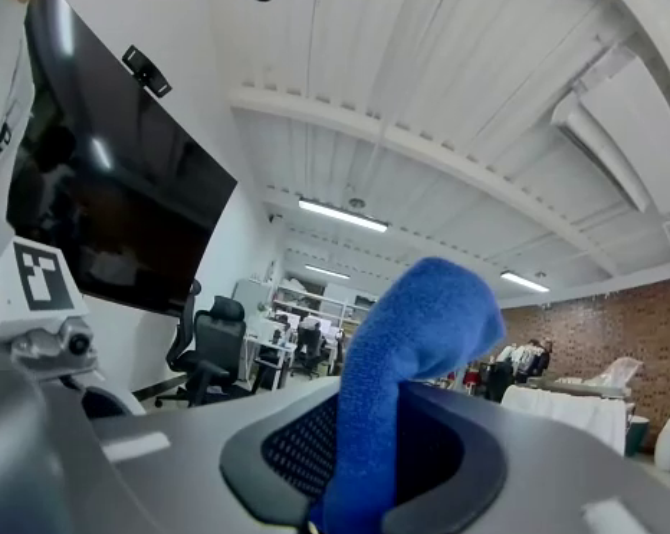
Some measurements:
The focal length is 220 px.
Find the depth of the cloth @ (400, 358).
around 0.08 m

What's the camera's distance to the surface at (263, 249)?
around 4.06 m

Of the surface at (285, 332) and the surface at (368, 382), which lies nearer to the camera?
the surface at (368, 382)

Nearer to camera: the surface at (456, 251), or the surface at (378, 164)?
the surface at (378, 164)

